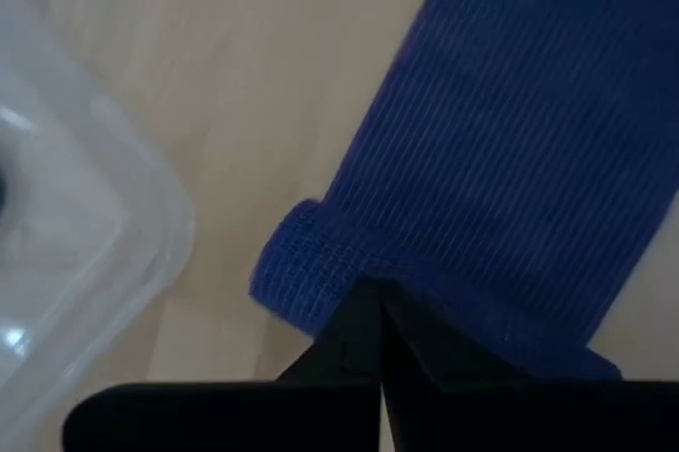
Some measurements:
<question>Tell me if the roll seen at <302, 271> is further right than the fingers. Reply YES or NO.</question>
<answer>NO.</answer>
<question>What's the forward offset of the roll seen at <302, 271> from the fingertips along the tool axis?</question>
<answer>The roll seen at <302, 271> is 0.7 cm ahead.</answer>
